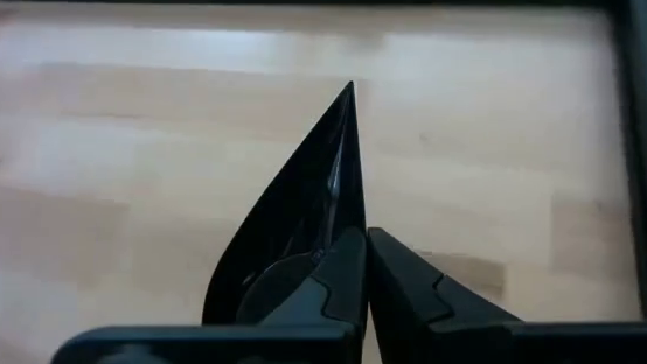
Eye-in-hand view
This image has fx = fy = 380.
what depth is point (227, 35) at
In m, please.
0.233 meters
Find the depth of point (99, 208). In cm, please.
19.9 centimeters
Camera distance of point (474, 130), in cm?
17.6 centimeters
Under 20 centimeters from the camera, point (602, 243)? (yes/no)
Yes
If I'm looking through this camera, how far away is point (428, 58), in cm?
19.8 centimeters
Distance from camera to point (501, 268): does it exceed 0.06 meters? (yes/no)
Yes
